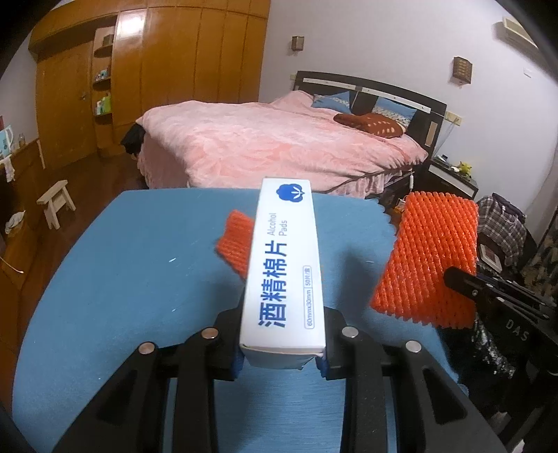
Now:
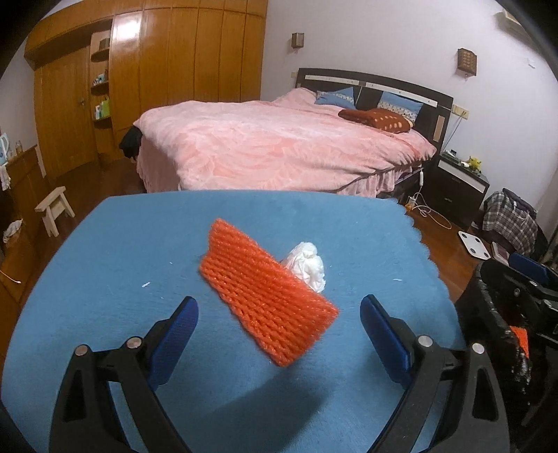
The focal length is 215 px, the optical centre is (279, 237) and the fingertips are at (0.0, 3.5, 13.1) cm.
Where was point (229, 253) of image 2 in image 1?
[242, 234]
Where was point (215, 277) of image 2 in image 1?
[229, 253]
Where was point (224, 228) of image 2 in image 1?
[239, 217]
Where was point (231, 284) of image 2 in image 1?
[242, 258]
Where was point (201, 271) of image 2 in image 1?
[218, 249]
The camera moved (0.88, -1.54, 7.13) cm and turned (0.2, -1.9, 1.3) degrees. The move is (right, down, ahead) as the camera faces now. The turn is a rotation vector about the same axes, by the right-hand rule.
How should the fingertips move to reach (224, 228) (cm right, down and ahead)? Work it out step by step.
In image 1: (239, 217)
Lens distortion: small
Without the rotation = (239, 217) rotated by (-0.2, 1.9, -1.3) degrees = (246, 219)
Parallax in x = 246 - 224 = 22 px
Pixels from centre = 246 - 279 = -33 px
Depth = (focal length · move right - pixels from centre · move ahead) / parallax = (215 · 0.88 - (-33) · 7.13) / 22 = (189.2 - (-235.29)) / 22 = 424.49 / 22 = 19.3 cm
Right of the camera = (x - centre x) · depth / focal length = (224 - 279) · 19.3 / 215 = -4.9 cm
Down from the camera = (y - centre y) · depth / focal length = (228 - 237) · 19.3 / 215 = -0.8 cm
From the fingertips = (right, down, depth) - fingertips = (-4.9, -0.8, 19.3) - (0.0, 3.5, 13.1) = (-4.9, -4.3, 6.2) cm
Would closing now pinch that exact spot? no
